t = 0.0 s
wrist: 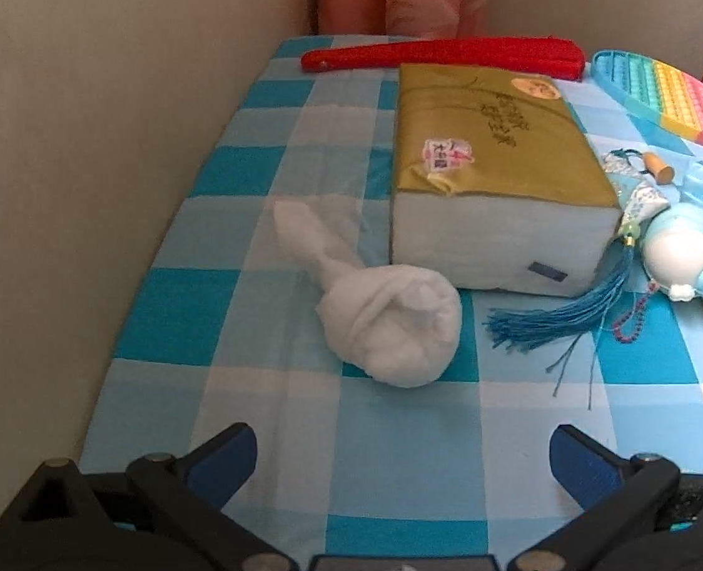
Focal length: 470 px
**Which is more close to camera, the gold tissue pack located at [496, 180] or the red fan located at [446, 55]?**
gold tissue pack

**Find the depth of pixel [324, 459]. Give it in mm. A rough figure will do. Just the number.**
162

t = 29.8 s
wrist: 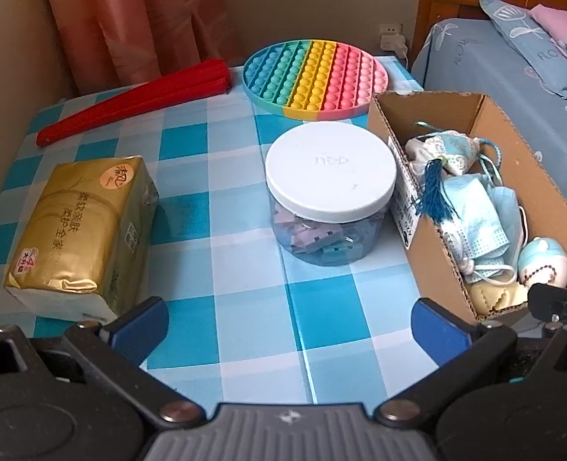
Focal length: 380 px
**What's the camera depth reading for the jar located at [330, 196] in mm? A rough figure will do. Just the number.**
255

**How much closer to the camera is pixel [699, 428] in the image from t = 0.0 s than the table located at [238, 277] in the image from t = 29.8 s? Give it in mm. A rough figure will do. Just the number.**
142

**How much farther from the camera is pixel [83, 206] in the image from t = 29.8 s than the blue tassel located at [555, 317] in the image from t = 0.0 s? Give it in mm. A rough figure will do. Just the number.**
73

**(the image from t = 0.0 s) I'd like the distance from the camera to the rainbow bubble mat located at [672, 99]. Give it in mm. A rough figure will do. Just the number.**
373

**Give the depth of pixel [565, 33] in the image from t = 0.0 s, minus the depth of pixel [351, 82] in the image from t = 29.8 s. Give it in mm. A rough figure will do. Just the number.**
523

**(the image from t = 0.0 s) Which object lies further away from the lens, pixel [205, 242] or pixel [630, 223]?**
pixel [205, 242]

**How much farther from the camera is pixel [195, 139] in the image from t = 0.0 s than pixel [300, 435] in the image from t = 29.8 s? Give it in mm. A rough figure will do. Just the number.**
225

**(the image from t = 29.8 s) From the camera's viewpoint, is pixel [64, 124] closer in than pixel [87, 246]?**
Nope

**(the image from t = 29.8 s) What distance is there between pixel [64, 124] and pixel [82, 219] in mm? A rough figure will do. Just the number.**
250

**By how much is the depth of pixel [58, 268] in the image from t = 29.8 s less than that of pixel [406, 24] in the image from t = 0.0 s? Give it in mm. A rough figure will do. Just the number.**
271

